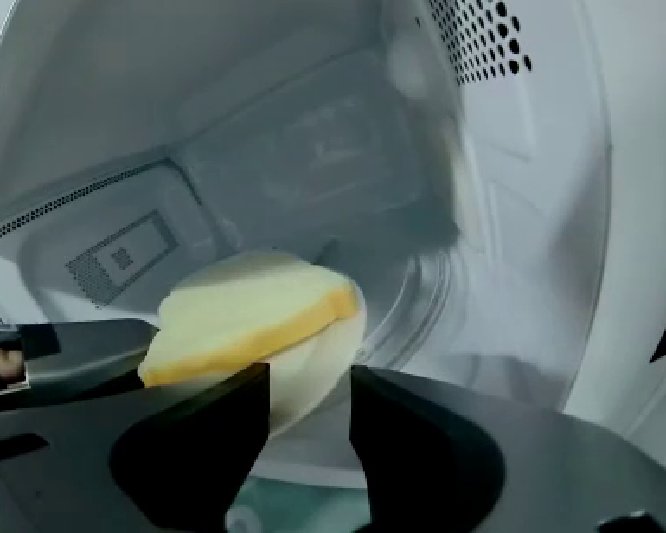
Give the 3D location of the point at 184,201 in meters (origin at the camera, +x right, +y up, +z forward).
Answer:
(-0.201, 0.085, 0.315)

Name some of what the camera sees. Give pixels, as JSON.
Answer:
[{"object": "small white plate", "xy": [324, 352]}, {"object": "white microwave", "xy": [528, 141]}, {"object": "pale yellow bread slice", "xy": [237, 314]}]

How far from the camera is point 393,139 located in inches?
9.97

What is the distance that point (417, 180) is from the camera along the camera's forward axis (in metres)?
0.273

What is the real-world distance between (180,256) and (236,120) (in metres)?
0.186

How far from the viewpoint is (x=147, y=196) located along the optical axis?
27.0cm

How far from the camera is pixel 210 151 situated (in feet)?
0.957

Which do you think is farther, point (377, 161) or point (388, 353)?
point (377, 161)

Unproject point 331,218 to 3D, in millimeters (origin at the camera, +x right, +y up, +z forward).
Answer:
(-2, 58, 314)

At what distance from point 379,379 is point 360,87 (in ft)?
0.854

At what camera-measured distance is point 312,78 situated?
22.9 cm

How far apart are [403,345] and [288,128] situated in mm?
250

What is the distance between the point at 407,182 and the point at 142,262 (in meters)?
0.316

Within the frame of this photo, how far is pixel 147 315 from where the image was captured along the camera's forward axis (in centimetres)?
24.4

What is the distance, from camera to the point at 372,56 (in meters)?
0.206

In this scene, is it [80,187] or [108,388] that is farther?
[80,187]

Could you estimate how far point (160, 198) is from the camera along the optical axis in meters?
0.288

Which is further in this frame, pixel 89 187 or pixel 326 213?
pixel 326 213
